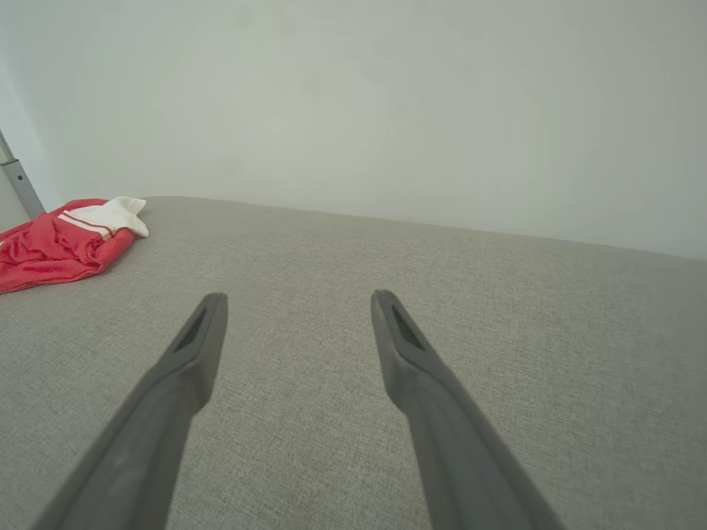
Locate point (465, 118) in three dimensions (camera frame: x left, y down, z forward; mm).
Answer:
(-146, -194, 509)

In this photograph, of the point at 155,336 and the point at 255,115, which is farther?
the point at 255,115

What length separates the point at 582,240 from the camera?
521mm

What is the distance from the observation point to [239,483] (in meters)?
0.172

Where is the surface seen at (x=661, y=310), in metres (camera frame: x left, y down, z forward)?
(-0.217, 0.032, 0.269)

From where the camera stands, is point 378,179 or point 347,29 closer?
point 347,29

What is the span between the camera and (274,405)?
20.8 centimetres

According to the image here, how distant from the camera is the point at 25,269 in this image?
350 mm

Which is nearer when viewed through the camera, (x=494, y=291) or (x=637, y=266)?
(x=494, y=291)

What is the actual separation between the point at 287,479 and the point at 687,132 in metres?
0.541

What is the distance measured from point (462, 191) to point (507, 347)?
1.166 feet

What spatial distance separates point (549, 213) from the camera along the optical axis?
522 mm

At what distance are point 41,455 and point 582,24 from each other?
62.4cm

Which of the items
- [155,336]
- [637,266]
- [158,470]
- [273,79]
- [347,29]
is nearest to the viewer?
[158,470]

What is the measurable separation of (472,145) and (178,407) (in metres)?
0.526

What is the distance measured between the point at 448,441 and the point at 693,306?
1.001 feet

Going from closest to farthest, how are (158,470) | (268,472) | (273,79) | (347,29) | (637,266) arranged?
(158,470) < (268,472) < (637,266) < (347,29) < (273,79)

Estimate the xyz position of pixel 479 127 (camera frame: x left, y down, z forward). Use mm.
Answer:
(-164, -181, 507)

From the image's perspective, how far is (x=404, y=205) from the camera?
595 mm

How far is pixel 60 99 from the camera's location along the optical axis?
786 millimetres

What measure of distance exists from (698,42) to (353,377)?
489 millimetres

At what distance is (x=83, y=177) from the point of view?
2.911 ft

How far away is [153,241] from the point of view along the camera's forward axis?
405mm
